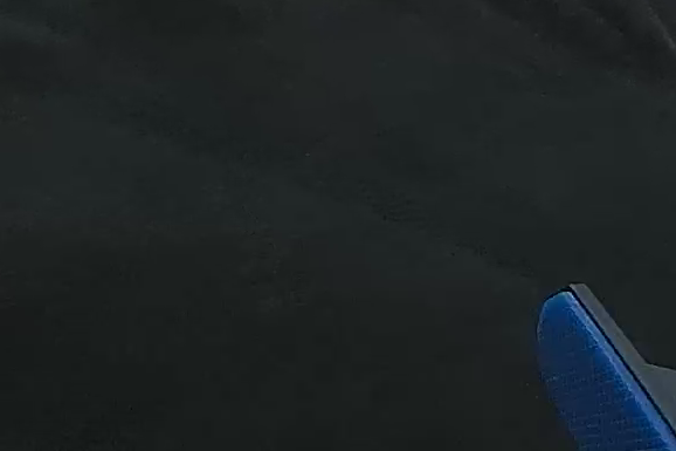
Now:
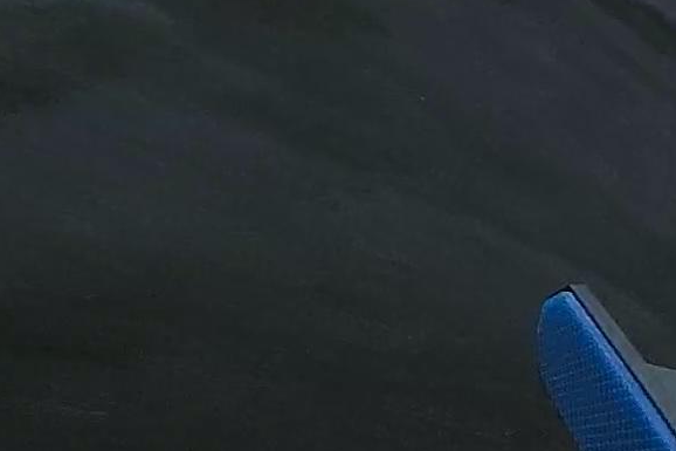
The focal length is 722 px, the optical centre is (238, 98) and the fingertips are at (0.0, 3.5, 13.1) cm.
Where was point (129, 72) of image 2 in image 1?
[35, 86]
